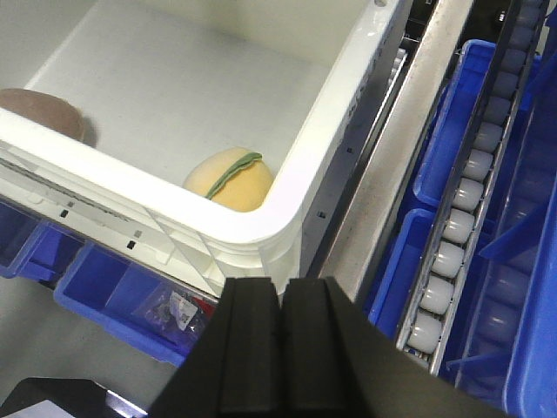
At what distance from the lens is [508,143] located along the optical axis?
49.6 cm

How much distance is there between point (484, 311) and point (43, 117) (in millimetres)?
432

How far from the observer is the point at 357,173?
17.17 inches

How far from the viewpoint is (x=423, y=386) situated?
0.07m

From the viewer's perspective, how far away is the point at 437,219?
456 mm

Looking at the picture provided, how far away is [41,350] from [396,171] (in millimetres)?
863

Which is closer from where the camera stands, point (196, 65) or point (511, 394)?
point (511, 394)

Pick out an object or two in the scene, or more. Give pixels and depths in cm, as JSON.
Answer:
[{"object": "yellow plush", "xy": [231, 182], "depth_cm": 36.9}, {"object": "box", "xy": [262, 222], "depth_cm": 19.1}]

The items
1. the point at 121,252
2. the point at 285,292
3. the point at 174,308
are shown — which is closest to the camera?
the point at 285,292

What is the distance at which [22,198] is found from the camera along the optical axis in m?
0.44

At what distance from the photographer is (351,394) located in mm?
73

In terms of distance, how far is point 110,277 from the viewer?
871 mm

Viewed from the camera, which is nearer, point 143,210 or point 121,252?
point 143,210

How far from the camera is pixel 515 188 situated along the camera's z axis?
16.86 inches

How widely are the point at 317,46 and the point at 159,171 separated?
22.3 centimetres

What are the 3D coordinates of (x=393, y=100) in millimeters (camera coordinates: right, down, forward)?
(129, -104, 479)

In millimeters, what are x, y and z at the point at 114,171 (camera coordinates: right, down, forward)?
(-75, -11, 202)

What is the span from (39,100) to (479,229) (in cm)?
44.9
